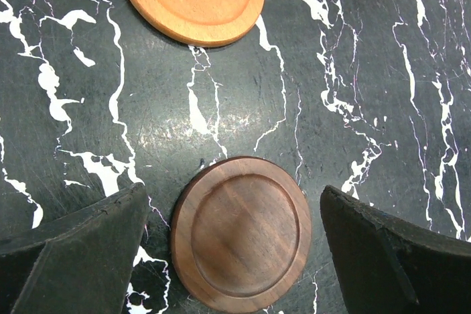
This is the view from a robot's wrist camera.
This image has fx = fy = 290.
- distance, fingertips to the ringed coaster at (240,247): 0.04 m
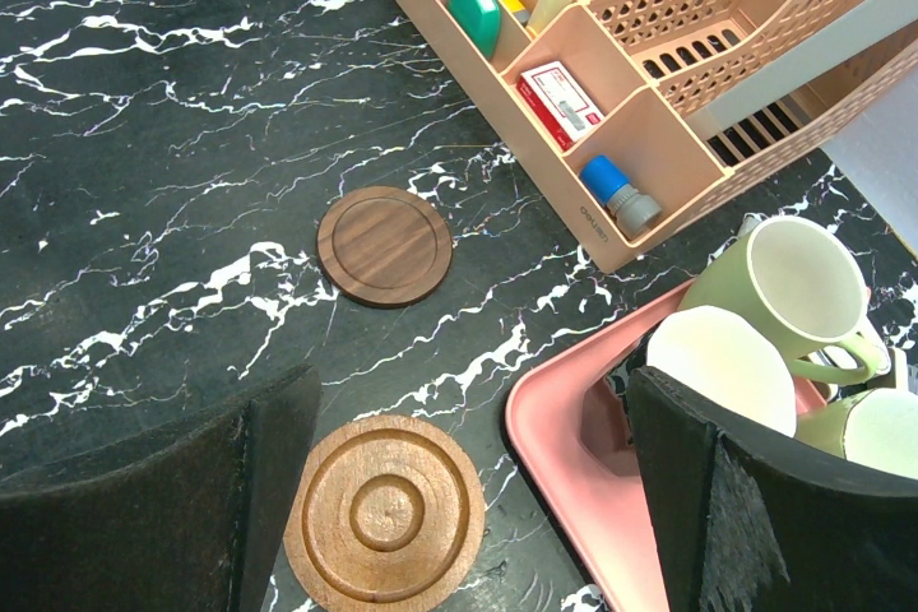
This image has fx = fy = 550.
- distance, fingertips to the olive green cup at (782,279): 0.27 m
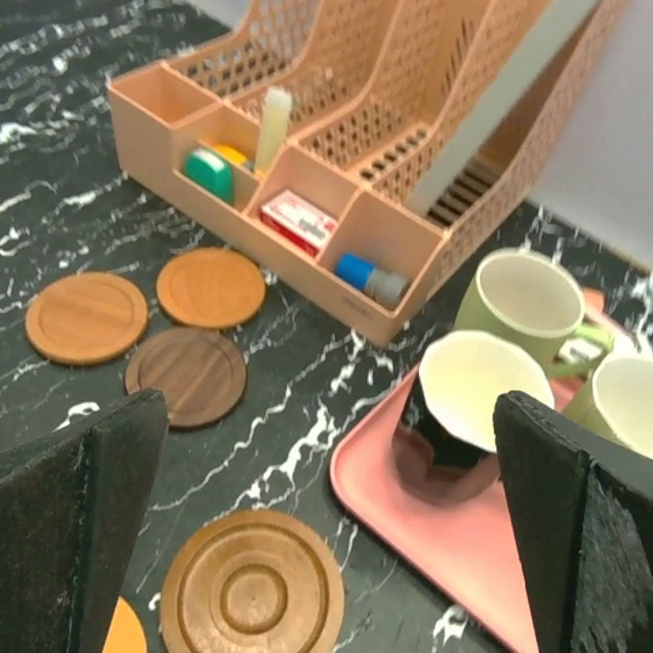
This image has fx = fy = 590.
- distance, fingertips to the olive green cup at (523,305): 0.33 m
